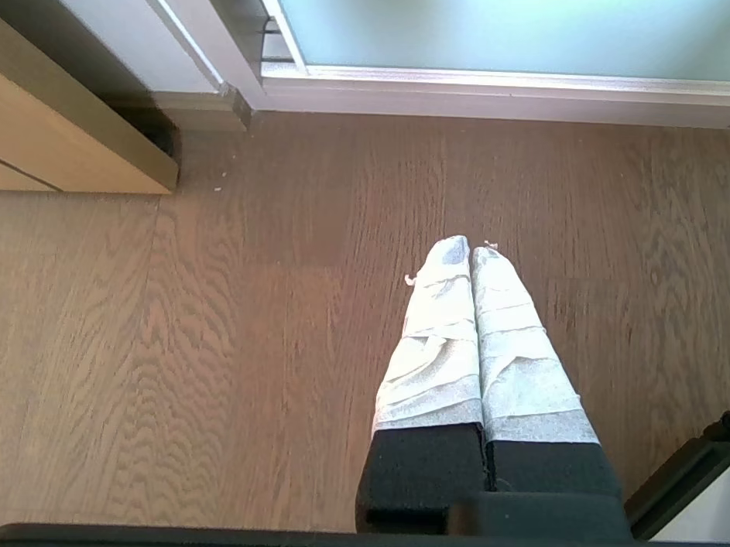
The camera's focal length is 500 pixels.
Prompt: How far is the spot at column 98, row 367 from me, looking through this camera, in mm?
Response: About 708 mm.

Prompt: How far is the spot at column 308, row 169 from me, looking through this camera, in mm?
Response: About 729 mm.

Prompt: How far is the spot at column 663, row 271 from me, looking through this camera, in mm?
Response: About 640 mm.

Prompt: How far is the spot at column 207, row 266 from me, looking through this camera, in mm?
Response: About 718 mm.

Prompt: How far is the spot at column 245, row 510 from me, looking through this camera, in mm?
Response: About 645 mm.

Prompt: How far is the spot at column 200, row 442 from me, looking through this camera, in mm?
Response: About 670 mm.

